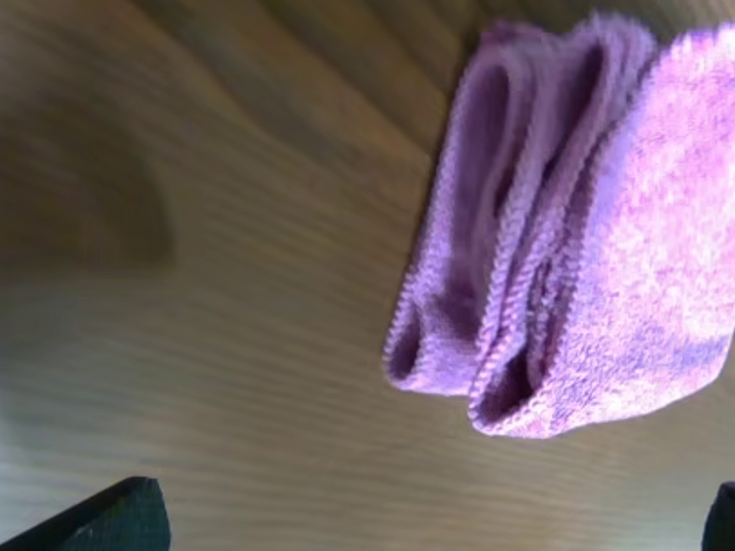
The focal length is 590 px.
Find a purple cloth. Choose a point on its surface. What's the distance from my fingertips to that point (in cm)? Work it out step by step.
Where the fingertips would meet: at (424, 509), depth ≈ 9.5 cm
Purple cloth: at (629, 162), depth ≈ 14.2 cm
Ahead = object depth − fingertip depth = 14.2 − 9.5 = 4.7 cm
Right of the fingertips ≈ 4.9 cm
Down from the fingertips ≈ -6.7 cm
Straight-line distance = √(ahead² + right² + down²) = √(4.7² + 4.9² + (-6.7)²) = 9.5 cm
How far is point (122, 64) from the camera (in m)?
0.11
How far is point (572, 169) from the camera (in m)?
0.12
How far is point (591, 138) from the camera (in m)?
0.12
